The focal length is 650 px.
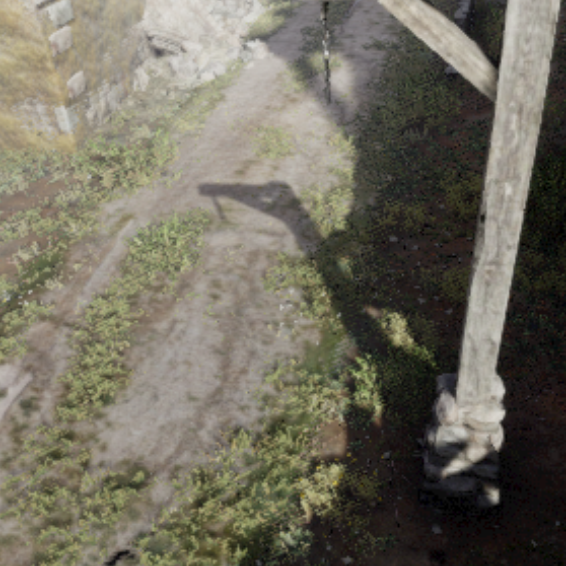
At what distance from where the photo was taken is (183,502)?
636cm

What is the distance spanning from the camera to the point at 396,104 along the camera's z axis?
13.1m

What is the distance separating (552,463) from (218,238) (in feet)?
18.8

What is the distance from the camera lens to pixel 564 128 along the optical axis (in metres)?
12.0

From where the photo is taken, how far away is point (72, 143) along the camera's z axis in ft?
42.1

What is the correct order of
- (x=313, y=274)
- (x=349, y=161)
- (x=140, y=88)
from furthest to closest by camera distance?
(x=140, y=88), (x=349, y=161), (x=313, y=274)

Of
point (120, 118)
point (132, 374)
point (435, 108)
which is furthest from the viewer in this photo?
point (120, 118)

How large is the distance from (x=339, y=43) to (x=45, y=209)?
8.29 meters

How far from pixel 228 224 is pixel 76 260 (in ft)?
7.88

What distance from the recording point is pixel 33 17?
1147 cm

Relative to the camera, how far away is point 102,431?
23.7 ft

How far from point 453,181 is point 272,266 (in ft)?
11.7

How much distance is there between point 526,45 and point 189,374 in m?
5.27

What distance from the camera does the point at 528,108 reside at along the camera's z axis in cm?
409

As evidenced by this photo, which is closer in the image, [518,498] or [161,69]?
[518,498]

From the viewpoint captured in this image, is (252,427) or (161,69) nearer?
(252,427)

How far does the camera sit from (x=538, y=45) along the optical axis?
3871 mm

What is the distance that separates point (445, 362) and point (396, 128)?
20.0 feet

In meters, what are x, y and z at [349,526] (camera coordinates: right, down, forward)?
(0.65, 2.37, 6.17)

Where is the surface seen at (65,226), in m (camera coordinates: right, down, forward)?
(-3.64, -0.92, 10.94)

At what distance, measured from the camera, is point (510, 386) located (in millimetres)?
7387

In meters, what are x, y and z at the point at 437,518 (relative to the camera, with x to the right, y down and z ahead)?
(1.49, 2.28, 6.16)
